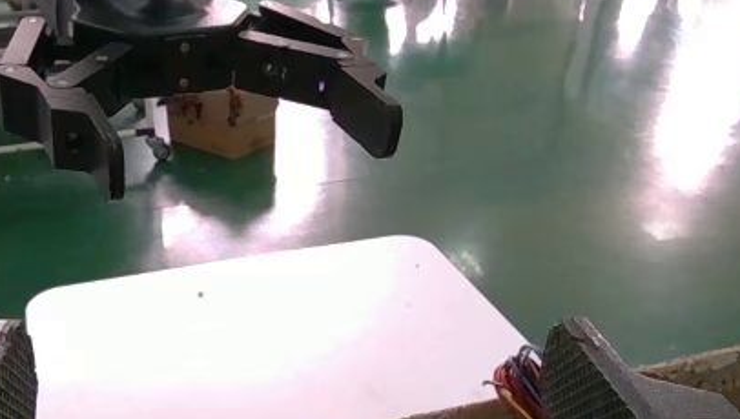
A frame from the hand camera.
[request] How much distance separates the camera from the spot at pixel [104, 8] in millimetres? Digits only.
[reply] 350
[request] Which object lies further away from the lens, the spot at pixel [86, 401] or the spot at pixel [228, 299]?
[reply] spot at pixel [228, 299]
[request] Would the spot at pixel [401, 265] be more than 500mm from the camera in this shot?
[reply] yes
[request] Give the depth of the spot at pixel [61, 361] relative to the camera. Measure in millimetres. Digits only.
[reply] 880
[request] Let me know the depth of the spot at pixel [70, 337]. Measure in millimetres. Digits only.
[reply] 921
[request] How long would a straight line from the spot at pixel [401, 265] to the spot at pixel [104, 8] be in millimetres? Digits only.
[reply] 807
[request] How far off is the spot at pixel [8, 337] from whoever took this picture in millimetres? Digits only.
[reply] 127
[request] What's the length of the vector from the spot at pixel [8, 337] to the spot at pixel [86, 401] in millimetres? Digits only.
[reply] 758
